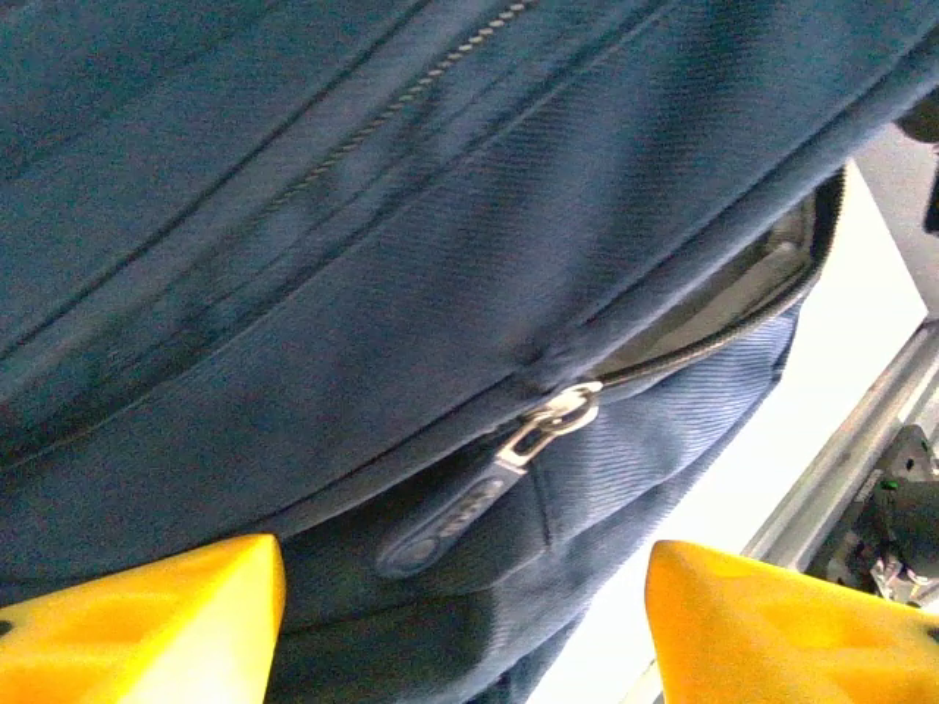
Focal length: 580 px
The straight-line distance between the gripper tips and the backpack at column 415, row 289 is five centimetres.
